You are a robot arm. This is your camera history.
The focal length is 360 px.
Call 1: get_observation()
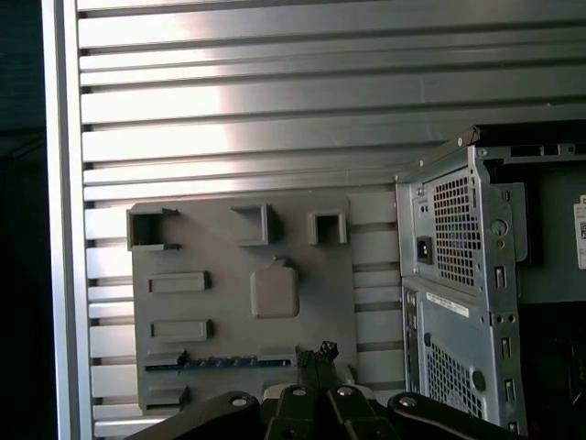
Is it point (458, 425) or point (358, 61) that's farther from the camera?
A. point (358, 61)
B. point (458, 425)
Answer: A. point (358, 61)
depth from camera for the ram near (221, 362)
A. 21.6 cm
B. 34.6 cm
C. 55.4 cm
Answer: B. 34.6 cm
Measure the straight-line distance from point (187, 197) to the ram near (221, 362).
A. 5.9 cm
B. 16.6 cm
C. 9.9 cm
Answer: B. 16.6 cm
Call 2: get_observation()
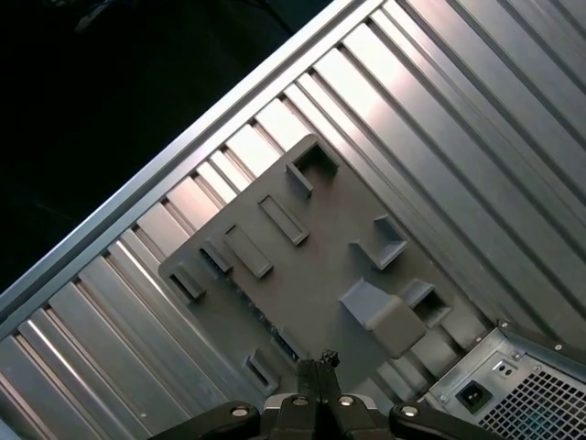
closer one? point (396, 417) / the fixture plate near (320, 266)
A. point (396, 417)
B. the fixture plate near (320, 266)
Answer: A. point (396, 417)
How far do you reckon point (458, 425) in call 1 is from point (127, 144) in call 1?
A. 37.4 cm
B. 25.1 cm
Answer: A. 37.4 cm
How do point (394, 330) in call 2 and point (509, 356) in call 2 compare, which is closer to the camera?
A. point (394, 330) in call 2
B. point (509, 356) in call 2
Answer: A. point (394, 330) in call 2
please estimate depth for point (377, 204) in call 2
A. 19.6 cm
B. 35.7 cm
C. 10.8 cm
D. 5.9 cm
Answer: B. 35.7 cm
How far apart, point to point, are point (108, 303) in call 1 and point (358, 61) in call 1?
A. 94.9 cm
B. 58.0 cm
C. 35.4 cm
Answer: C. 35.4 cm
